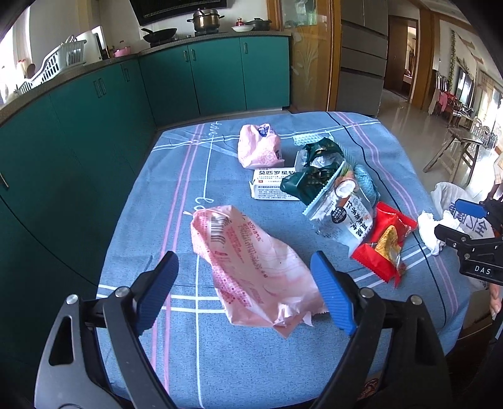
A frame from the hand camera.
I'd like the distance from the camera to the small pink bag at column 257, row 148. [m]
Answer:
Looks like 0.259 meters.
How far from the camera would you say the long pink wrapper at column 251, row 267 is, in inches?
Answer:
Maybe 5.4 inches.
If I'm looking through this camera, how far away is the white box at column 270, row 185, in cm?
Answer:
It's 24.2 centimeters away.
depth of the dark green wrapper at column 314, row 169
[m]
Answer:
Estimated at 0.192 meters.
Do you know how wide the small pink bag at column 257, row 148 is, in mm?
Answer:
Roughly 63 millimeters.
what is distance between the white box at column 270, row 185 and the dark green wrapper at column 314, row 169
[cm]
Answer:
About 6.6 centimeters, straight-line.
